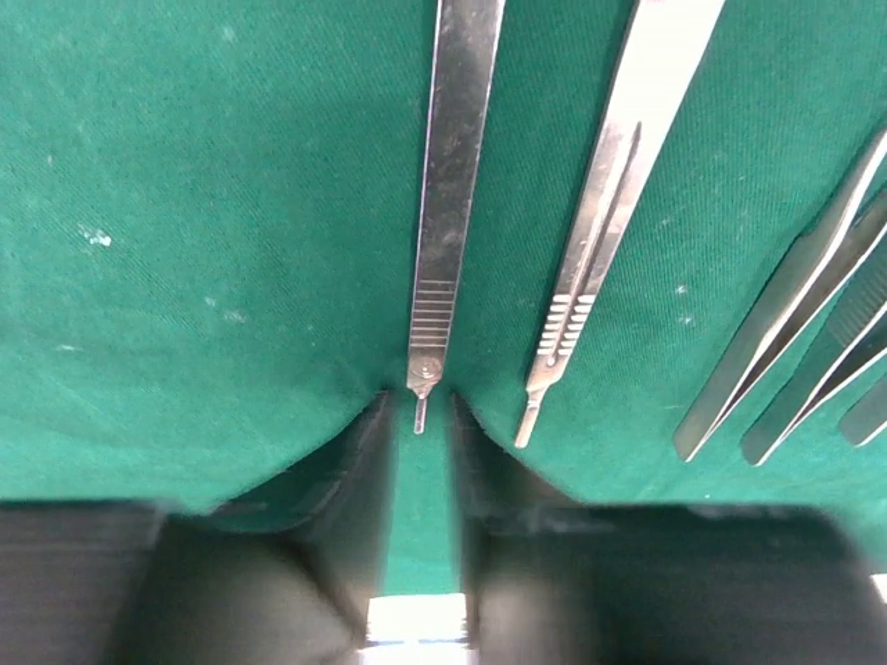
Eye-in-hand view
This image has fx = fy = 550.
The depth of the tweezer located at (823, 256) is 11cm.
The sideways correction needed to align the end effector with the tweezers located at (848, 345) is 10cm right.
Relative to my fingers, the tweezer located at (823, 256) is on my right.
